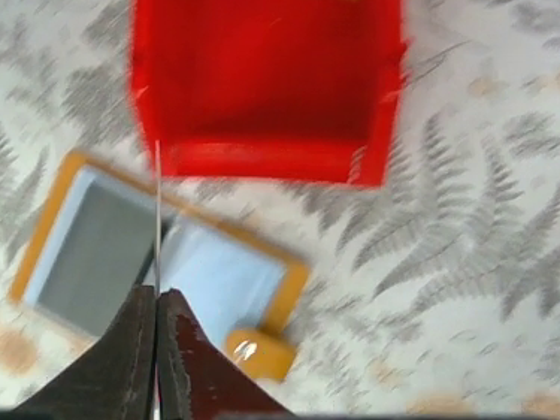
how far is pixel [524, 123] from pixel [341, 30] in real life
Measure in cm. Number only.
10.5
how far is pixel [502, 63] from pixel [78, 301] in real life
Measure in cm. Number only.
26.5
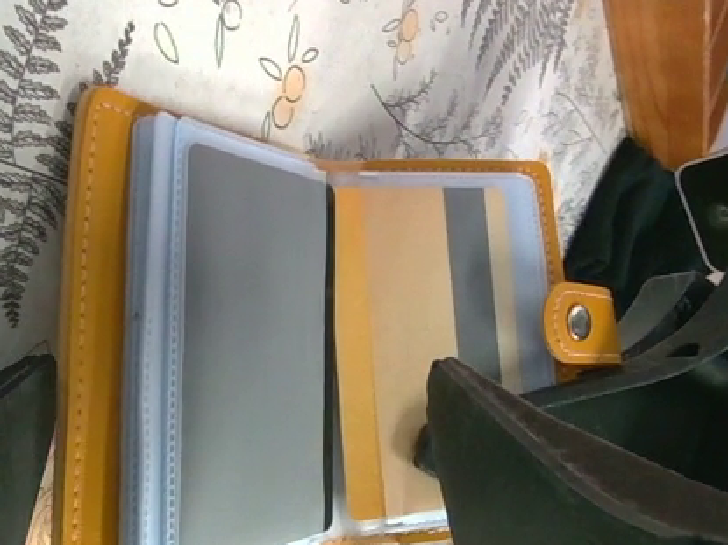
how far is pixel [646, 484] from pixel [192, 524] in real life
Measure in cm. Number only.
8.5
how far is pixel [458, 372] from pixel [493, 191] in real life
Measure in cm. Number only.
9.0
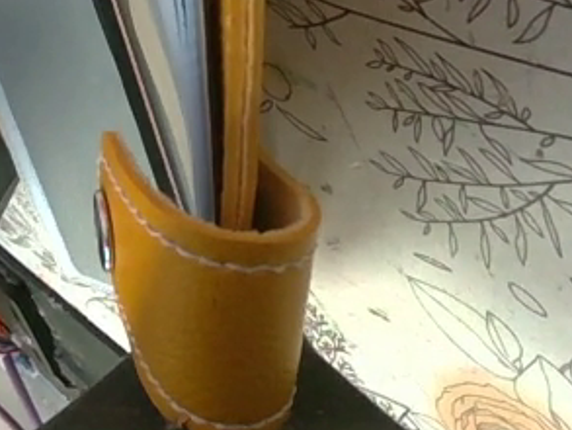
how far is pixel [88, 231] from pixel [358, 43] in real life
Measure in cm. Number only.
9.1
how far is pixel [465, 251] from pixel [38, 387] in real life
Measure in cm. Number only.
42.6
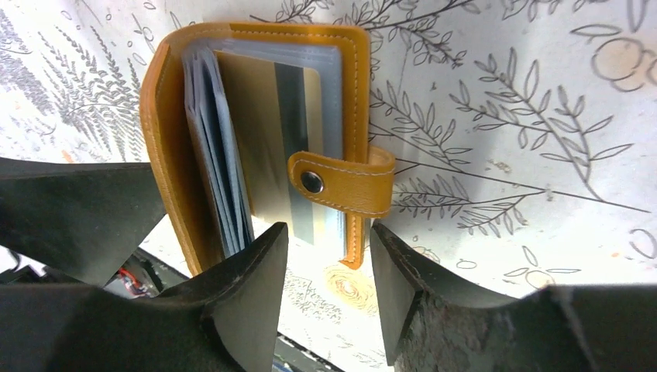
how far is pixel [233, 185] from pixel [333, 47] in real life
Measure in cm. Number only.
6.5
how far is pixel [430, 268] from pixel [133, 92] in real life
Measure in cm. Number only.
19.4
